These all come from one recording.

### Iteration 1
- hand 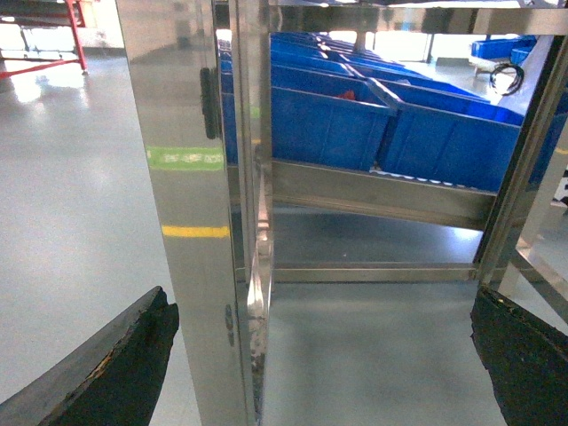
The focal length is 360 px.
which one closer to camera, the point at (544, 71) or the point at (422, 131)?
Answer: The point at (544, 71) is closer to the camera.
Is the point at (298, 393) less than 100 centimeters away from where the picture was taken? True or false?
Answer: True
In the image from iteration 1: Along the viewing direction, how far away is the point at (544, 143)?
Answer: It's 70.7 centimeters away.
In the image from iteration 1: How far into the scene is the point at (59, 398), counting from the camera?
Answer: 6.1 centimeters, roughly.

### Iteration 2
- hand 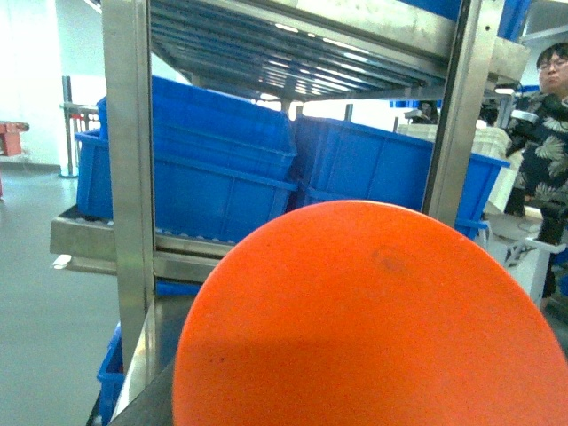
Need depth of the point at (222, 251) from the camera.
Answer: The depth is 74.2 centimeters.
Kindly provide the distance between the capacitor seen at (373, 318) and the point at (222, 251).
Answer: It comes to 69.0 centimeters.
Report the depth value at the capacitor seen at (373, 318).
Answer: Estimated at 7.1 centimeters.
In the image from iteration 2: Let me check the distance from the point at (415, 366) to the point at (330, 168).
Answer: 73.5 centimeters
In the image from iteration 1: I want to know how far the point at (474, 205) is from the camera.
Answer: Its depth is about 87.7 centimeters.
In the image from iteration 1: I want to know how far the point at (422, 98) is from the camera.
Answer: I'd estimate 112.0 centimeters.
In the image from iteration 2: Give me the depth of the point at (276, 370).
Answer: Close to 6.8 centimeters.
